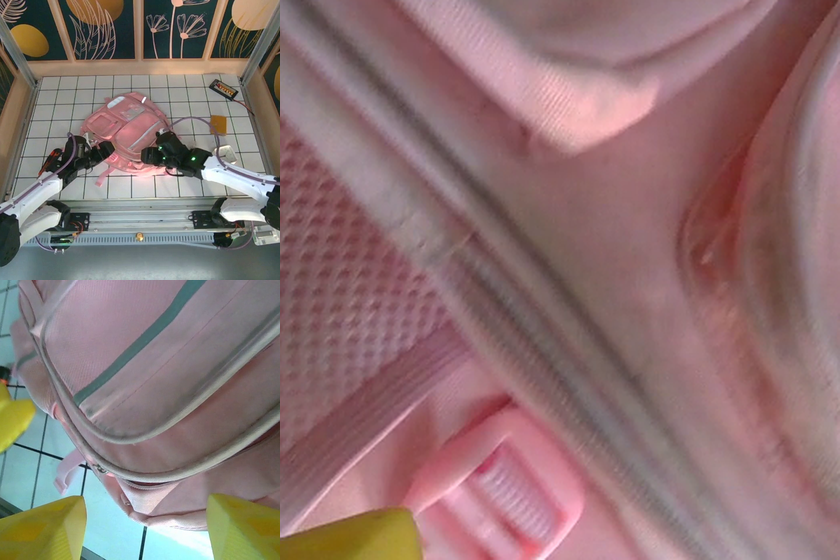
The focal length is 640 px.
**Question:** my fingertips and the pink strap buckle @ x=492, y=507: how far apart? Measure in centimetres.
**Answer:** The distance from the fingertips to the pink strap buckle @ x=492, y=507 is 5.3 cm.

